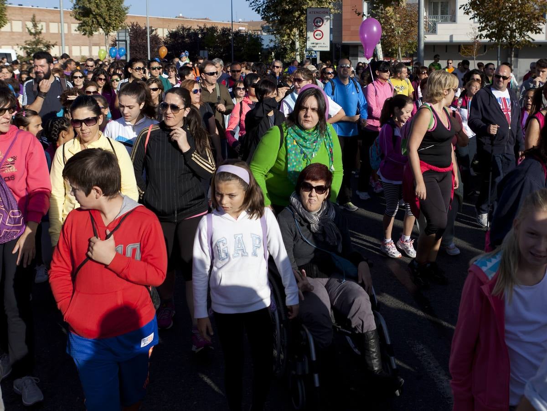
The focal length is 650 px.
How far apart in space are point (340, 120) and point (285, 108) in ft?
2.52

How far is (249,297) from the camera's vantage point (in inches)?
144

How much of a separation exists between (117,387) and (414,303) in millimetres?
3088

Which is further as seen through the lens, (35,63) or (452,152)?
(35,63)

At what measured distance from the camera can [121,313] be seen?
3.31m

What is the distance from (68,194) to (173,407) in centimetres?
156

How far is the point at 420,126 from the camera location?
5.66 metres

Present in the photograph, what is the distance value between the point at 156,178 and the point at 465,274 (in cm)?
330

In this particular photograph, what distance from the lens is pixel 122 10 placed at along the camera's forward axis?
2216 inches

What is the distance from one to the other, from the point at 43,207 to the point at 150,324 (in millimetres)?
1449

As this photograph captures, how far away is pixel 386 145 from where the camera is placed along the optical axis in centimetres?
735

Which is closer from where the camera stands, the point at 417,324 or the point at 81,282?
the point at 81,282

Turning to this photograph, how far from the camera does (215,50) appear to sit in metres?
55.0

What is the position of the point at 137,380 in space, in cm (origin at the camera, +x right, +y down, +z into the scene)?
(-70, 91, 344)

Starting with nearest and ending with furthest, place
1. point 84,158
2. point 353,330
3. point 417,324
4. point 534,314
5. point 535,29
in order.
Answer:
1. point 534,314
2. point 84,158
3. point 353,330
4. point 417,324
5. point 535,29

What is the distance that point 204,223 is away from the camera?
12.1ft

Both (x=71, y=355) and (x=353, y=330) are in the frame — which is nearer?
(x=71, y=355)

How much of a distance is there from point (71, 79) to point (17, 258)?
743 cm

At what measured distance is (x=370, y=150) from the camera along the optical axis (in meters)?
8.18

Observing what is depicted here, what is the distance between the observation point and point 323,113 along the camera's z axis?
5.01 meters

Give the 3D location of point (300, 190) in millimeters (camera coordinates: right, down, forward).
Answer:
(181, -100, 4375)

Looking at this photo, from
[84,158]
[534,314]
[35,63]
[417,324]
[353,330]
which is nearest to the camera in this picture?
[534,314]

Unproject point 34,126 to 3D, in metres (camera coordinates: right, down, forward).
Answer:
(-2.32, -0.77, 6.55)
